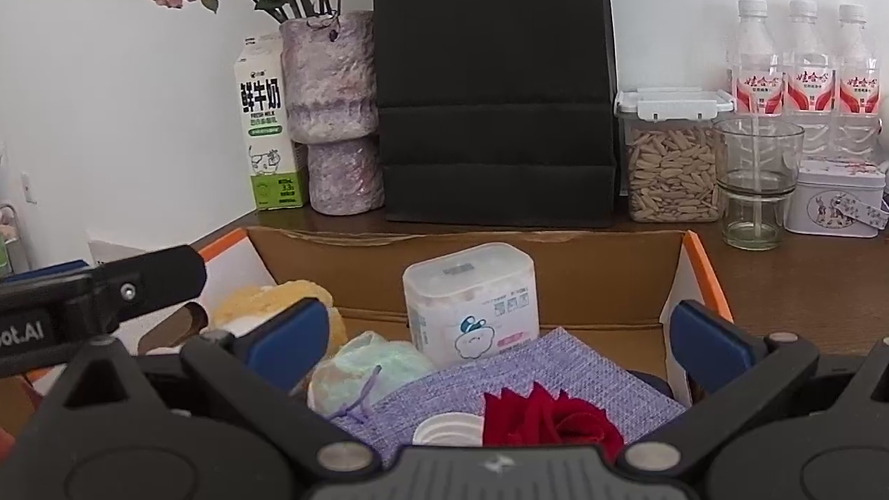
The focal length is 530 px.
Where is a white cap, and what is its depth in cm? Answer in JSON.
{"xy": [448, 432], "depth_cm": 18.1}
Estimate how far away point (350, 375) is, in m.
0.216
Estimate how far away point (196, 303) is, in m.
0.302
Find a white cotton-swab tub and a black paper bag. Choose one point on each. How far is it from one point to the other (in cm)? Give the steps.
White cotton-swab tub: at (473, 301), depth ≈ 24.1 cm
Black paper bag: at (494, 65), depth ≈ 51.3 cm
Difference across the image ≈ 17.0 cm
Depth difference = 51.3 - 24.1 = 27.2 cm
Straight-line distance = sqrt(difference across the image^2 + depth difference^2) = sqrt(17.0^2 + 27.2^2) = 32.1 cm
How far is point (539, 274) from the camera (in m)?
0.331
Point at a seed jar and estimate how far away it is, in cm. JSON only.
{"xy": [673, 164], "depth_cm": 48.9}
